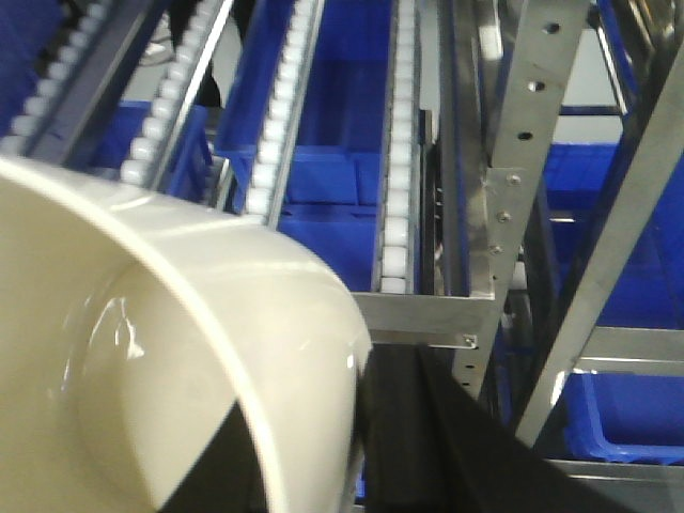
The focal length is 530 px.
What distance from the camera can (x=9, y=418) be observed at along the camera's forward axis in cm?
13.4

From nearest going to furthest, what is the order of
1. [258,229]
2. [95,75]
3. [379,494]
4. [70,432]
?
[379,494]
[258,229]
[70,432]
[95,75]

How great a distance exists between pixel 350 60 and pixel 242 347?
0.969 m

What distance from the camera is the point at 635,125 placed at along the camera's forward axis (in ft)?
1.373

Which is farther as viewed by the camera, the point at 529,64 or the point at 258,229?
the point at 529,64

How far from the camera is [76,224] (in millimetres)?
130

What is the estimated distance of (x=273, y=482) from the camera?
0.069 m

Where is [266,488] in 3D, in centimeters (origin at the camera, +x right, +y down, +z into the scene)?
(-1.0, 3.3, 7.1)

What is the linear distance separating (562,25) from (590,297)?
243mm

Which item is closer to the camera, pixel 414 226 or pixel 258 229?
pixel 258 229

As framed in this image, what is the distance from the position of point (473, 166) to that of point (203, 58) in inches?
16.03

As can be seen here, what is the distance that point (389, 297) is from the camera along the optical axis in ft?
1.650

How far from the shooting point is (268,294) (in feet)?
0.288

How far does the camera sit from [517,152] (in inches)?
19.08

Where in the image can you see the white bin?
(215,354)

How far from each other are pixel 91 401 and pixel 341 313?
0.287 ft

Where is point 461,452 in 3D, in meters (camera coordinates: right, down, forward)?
(0.016, 0.029, 0.072)

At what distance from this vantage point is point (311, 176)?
984mm
